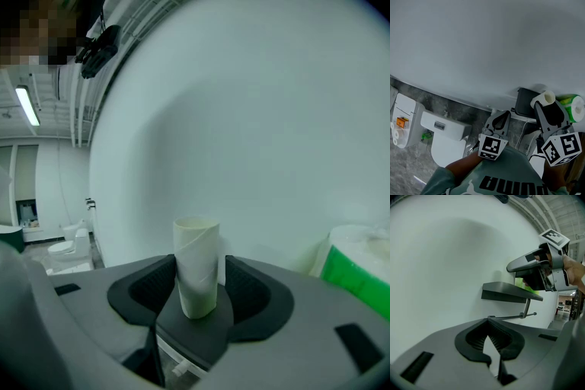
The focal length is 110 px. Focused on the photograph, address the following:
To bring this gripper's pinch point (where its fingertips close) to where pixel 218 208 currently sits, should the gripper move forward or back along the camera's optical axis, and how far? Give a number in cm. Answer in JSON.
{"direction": "forward", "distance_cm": 2.9}

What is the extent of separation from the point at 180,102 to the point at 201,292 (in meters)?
0.267

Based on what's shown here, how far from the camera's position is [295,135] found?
7.9 centimetres

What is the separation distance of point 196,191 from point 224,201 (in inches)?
1.69

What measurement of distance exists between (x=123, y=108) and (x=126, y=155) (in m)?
0.240

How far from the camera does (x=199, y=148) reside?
0.147 metres

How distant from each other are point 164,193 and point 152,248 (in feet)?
0.471

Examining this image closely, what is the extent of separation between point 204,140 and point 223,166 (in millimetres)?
46

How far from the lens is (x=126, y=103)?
1.137ft

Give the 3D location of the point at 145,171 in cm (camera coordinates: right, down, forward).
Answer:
(-10.8, -5.1, 24.1)

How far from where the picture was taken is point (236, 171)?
0.119 meters

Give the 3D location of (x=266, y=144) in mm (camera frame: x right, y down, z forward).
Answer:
(70, -50, 97)

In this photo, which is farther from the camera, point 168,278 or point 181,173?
point 181,173

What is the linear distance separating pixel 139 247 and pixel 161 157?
0.253 meters

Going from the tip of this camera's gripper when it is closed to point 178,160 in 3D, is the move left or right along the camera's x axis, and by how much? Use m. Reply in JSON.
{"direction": "left", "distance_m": 0.023}

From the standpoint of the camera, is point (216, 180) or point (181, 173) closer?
point (216, 180)

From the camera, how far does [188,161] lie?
0.529ft

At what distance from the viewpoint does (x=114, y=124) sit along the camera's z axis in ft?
1.391

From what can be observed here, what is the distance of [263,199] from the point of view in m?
0.103

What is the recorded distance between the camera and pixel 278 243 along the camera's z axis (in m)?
0.094

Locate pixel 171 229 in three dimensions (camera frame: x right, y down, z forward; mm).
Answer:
(-42, 61, 196)

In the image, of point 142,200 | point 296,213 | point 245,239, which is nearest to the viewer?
point 296,213

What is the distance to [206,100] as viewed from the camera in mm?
135

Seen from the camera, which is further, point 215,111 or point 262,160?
point 215,111

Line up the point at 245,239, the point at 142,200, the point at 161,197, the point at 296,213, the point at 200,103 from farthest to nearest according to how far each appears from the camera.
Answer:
the point at 142,200 > the point at 161,197 > the point at 200,103 > the point at 245,239 > the point at 296,213

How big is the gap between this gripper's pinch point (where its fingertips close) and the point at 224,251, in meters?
0.051

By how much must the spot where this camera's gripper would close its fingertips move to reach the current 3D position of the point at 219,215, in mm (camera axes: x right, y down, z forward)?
(34, -28, 28)
